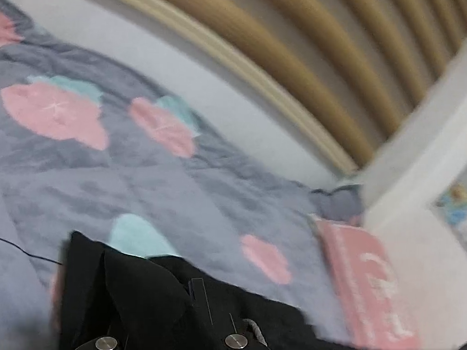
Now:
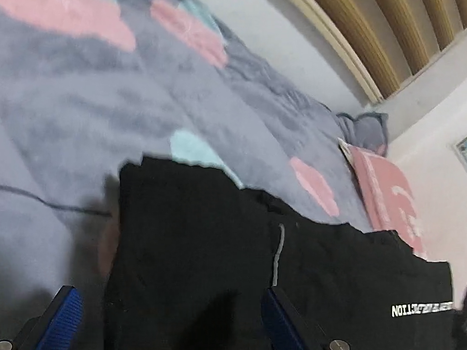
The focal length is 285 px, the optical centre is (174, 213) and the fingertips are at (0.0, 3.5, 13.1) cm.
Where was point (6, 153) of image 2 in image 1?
[3, 219]
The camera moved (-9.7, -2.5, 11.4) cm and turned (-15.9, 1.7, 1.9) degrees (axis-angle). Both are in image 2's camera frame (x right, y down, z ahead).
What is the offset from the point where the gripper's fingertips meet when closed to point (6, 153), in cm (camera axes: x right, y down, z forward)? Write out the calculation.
Match in image 1: (3, 219)
Lens distortion: too large to triangulate
Estimated depth: about 17.0 cm
Right of the camera: about -11.7 cm
Down from the camera: about -4.2 cm
From the fingertips = (right, down, depth) - fingertips = (-11.7, -4.2, 17.0) - (0.0, 3.5, 13.1) = (-11.7, -7.7, 3.9) cm
Is that point where the fingertips would close? no
